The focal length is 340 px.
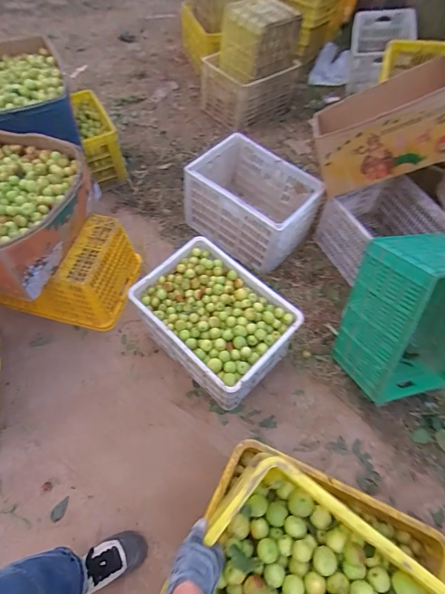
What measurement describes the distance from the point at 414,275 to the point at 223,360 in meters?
0.587

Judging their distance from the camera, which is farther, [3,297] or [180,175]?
[180,175]

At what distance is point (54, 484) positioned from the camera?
1.065m

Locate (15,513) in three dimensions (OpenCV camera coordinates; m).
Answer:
(-0.646, 0.676, 1.020)

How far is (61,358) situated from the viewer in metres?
1.301

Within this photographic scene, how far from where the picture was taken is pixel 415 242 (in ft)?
3.663

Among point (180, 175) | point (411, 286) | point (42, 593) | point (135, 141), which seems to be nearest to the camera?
point (42, 593)

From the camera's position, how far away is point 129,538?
3.154 feet

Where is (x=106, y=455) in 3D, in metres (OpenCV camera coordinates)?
(-0.394, 0.537, 1.128)

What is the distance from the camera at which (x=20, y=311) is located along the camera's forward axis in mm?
1414

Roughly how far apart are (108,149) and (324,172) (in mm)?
1037

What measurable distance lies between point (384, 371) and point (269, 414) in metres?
0.408

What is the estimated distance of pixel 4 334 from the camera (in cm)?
140.2

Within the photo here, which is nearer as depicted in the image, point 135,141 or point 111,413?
point 111,413

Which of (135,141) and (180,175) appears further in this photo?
(135,141)

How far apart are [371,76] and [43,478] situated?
100.66 inches

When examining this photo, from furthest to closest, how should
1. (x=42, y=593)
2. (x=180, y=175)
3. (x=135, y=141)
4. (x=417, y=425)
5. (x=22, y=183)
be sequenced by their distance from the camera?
(x=135, y=141) → (x=180, y=175) → (x=417, y=425) → (x=22, y=183) → (x=42, y=593)

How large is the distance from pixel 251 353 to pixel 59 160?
90.7cm

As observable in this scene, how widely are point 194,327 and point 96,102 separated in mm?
1444

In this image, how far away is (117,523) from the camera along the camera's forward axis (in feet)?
3.350

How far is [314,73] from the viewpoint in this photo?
2383 mm

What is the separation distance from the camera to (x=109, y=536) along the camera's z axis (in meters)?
0.972

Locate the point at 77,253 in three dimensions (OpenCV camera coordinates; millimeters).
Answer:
(-522, -155, 1244)
